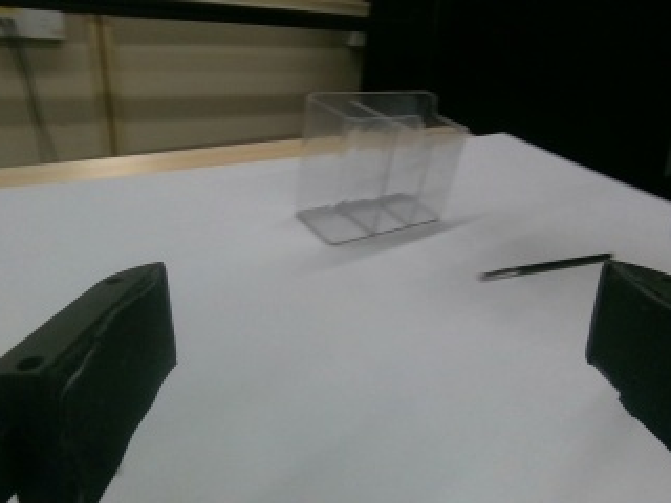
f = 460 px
Let me know the depth of the spot at pixel <261, 443>. Around 20 centimetres.
What is the distance between the camera and the spot at pixel <518, 231>? Around 42 centimetres.
How far into the scene is the spot at pixel <529, 116>, counting from the camera? Around 111 centimetres.
